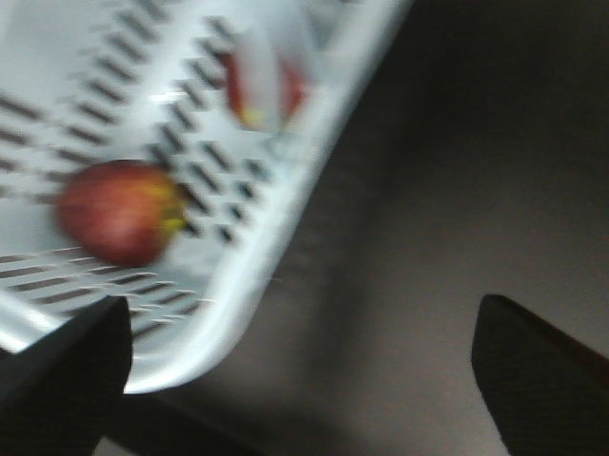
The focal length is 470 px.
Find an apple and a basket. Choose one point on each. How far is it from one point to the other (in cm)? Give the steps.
Apple: at (121, 206), depth ≈ 29.9 cm
Basket: at (107, 80), depth ≈ 29.9 cm
Difference in the image plane ≈ 8.0 cm
Depth difference = 29.9 - 29.9 = 0.0 cm
Distance = √(difference in the image plane² + depth difference²) = √(8.0² + 0.0²) = 8.0 cm
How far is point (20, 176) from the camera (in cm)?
27.5
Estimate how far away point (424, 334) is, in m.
0.33
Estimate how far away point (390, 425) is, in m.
0.33
